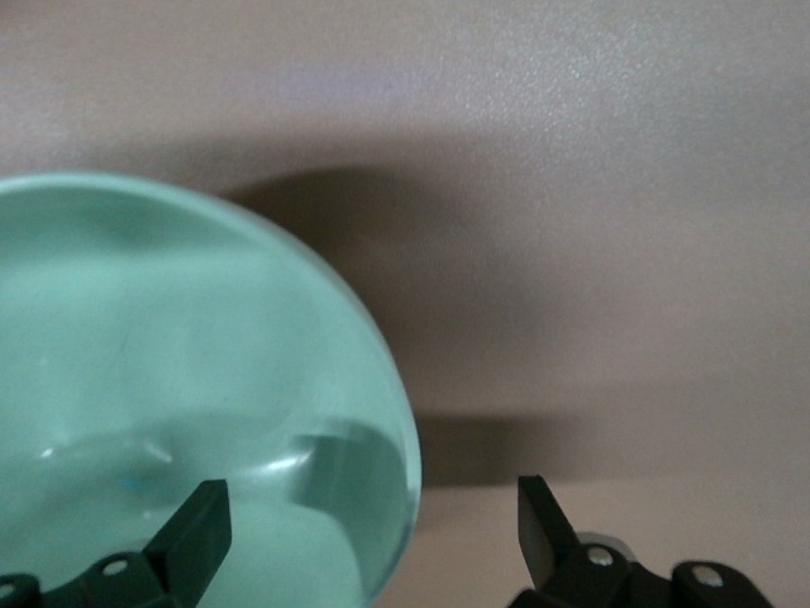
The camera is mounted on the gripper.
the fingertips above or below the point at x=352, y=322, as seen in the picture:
Below
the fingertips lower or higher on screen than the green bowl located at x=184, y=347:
Lower
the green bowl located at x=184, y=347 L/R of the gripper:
Left
